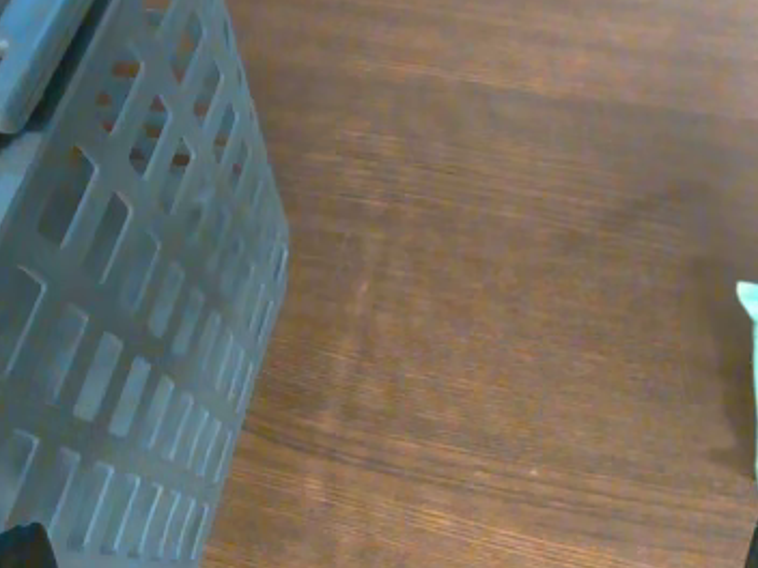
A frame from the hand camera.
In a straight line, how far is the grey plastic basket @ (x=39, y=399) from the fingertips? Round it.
5 in.
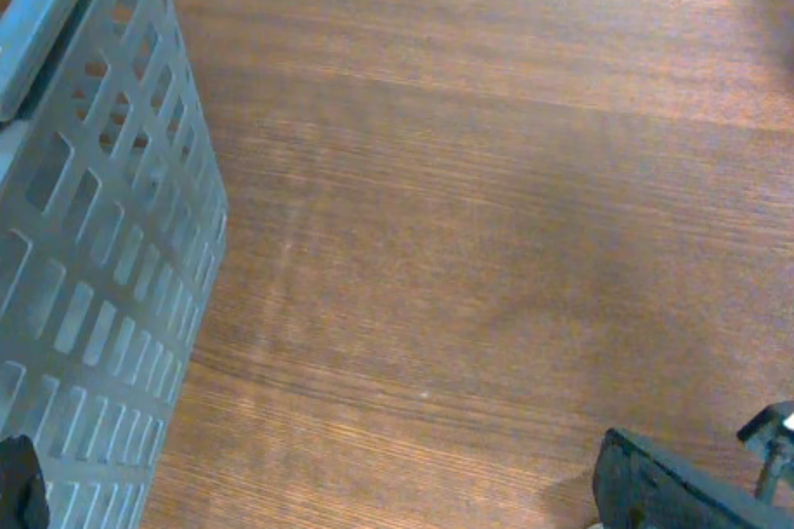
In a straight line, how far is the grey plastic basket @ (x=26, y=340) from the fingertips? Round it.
5 in.
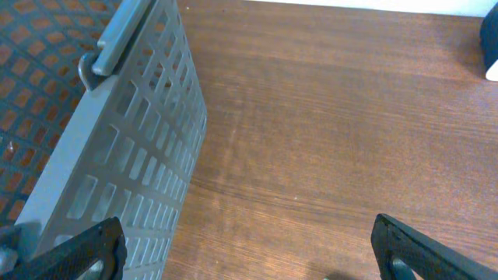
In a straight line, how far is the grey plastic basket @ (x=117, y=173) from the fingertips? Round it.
5 in.
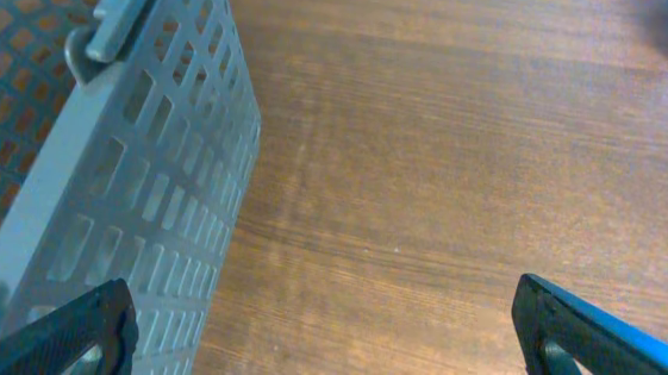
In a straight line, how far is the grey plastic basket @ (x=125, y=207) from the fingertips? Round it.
5 in.
